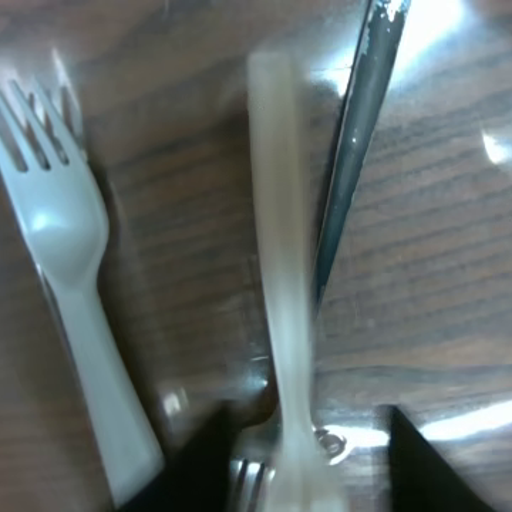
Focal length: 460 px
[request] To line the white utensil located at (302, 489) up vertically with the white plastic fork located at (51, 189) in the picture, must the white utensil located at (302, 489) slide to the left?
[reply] yes
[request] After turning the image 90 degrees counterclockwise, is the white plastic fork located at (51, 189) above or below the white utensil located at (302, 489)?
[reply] below
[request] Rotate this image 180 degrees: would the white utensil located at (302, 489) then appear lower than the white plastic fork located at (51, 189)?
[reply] no
